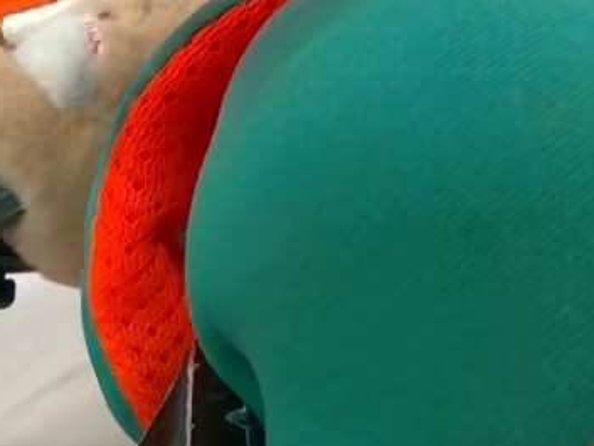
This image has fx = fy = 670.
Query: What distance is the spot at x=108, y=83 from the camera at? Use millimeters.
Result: 128 mm or so.
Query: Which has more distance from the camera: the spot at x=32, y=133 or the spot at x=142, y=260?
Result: That would be the spot at x=32, y=133.
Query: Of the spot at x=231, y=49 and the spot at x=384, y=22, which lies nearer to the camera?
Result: The spot at x=384, y=22, it seems.
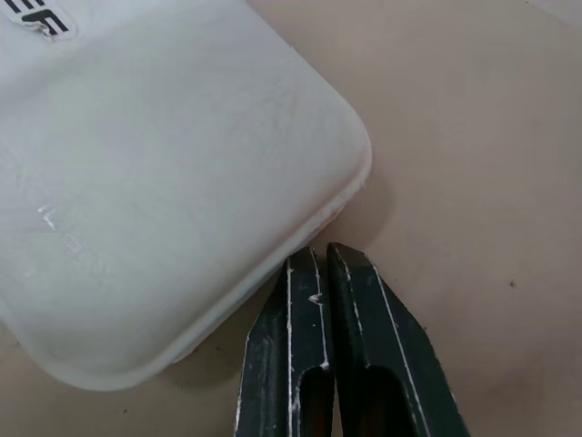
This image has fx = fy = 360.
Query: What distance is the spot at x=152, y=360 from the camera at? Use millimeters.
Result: 71 mm or so.
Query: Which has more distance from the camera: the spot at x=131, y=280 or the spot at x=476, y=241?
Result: That would be the spot at x=476, y=241.
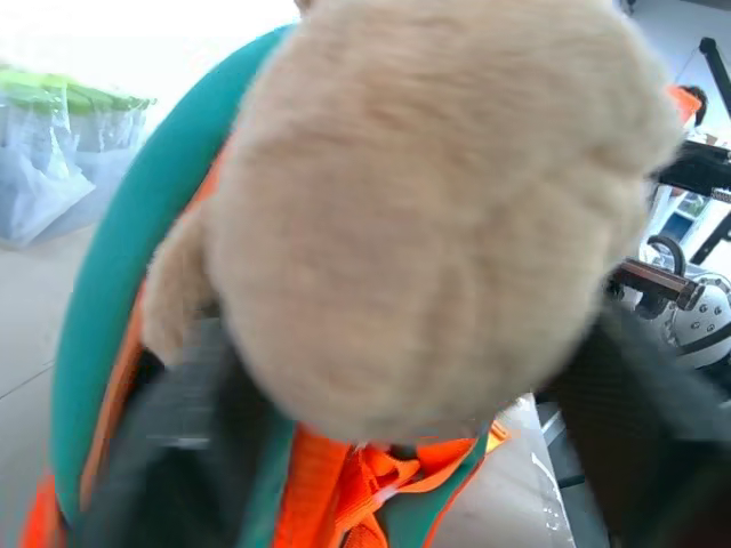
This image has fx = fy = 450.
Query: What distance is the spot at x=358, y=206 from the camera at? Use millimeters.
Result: 59 mm or so.
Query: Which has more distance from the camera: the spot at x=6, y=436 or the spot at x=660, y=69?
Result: That would be the spot at x=6, y=436.
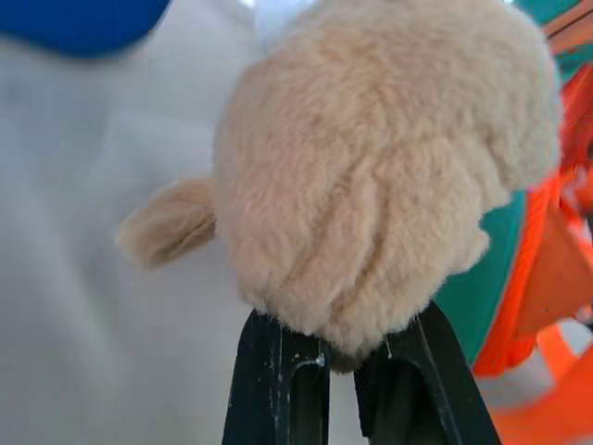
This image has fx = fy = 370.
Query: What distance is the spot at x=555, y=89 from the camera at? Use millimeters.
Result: 68 mm or so.
